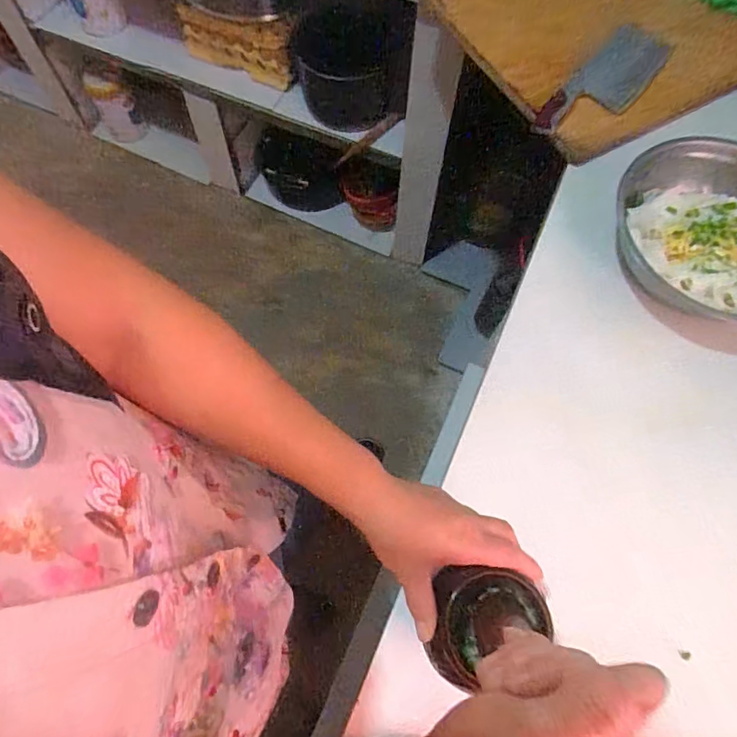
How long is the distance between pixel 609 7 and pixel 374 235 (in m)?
0.86

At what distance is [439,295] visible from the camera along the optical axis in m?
1.38

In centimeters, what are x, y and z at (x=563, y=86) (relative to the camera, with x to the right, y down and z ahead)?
(25.9, -37.4, 65.0)

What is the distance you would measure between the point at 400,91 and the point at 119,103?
0.90 metres

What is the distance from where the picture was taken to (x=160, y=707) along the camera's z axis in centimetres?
19.5

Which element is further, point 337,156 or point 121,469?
point 337,156

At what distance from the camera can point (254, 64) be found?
1160 mm

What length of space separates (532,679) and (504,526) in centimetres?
18.4

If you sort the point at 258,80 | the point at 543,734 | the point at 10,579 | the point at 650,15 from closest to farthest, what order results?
1. the point at 10,579
2. the point at 543,734
3. the point at 650,15
4. the point at 258,80

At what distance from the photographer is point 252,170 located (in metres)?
1.43

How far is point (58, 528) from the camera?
0.15m

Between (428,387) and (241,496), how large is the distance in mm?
1001

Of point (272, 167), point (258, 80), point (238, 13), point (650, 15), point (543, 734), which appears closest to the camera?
point (543, 734)

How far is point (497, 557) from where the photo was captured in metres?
0.37

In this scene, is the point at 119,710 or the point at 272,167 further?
the point at 272,167

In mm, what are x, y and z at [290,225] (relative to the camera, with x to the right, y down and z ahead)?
(-238, -433, 1492)

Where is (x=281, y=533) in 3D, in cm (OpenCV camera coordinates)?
(-7.0, 13.3, 39.5)

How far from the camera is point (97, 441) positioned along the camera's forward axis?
0.17 metres

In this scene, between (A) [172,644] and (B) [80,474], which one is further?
(A) [172,644]

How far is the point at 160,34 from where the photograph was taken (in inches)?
48.43

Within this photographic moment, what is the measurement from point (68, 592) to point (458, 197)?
4.224 ft

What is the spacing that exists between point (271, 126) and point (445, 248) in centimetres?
55.8

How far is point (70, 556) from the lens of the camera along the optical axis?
15.5cm
